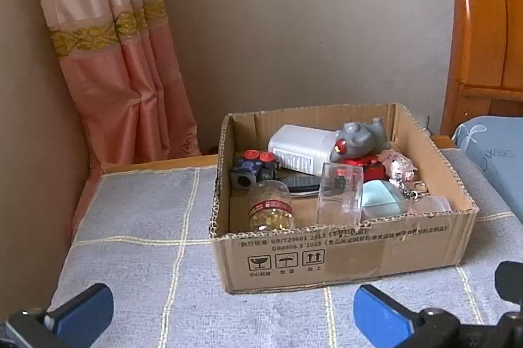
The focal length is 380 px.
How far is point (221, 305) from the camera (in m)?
0.346
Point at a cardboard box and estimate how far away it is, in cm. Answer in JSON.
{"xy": [307, 257], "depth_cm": 32.4}
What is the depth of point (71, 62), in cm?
64.8
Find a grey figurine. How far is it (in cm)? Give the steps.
Position in the image: (358, 139)
Endpoints: (353, 121), (360, 157)
Span in the image = √((360 − 353)² + (157 − 121)²) = 37 px
True span ≈ 4.1 cm
Distance from the camera = focal length × true span / span in the image = 380 × 4.1 / 37 = 42.1 cm
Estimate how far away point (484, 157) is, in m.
0.666
